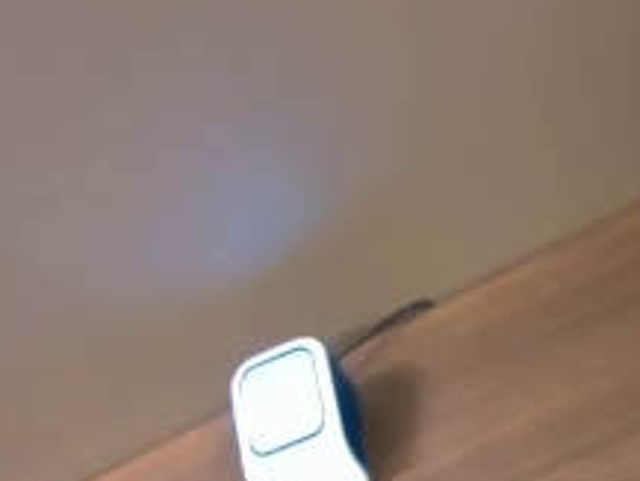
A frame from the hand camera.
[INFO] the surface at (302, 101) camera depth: 766mm
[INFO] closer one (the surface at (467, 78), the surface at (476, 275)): The surface at (467, 78)
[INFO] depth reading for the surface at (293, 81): 756mm
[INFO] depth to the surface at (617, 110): 790mm
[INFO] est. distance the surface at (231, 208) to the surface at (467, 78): 218mm
